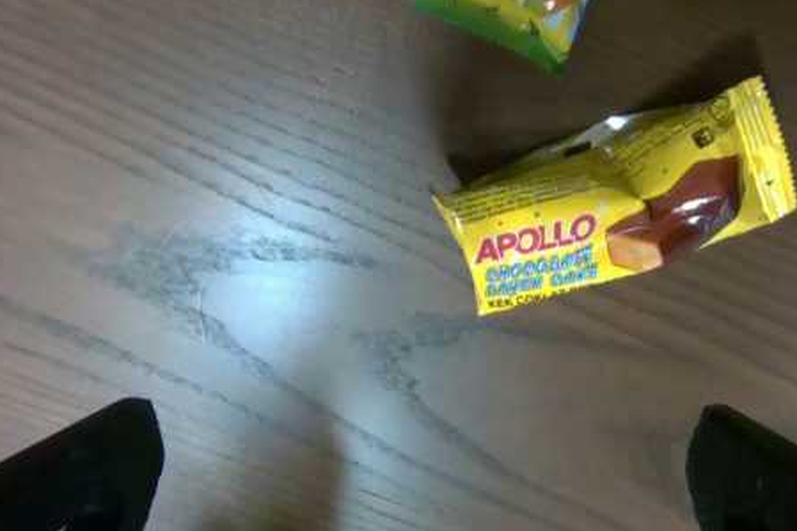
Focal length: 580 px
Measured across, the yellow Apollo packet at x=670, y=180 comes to 5.1 centimeters.
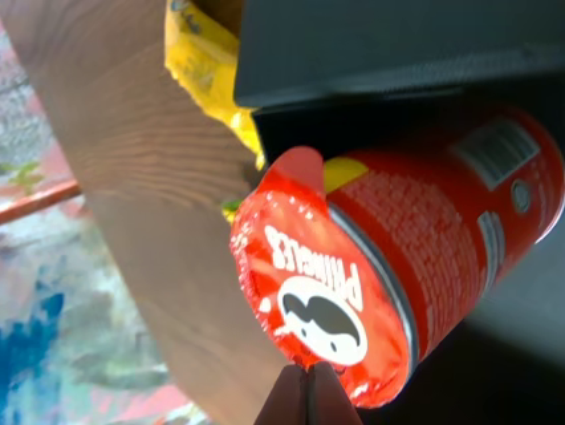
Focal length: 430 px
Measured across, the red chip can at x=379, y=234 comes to 5.6 centimeters.
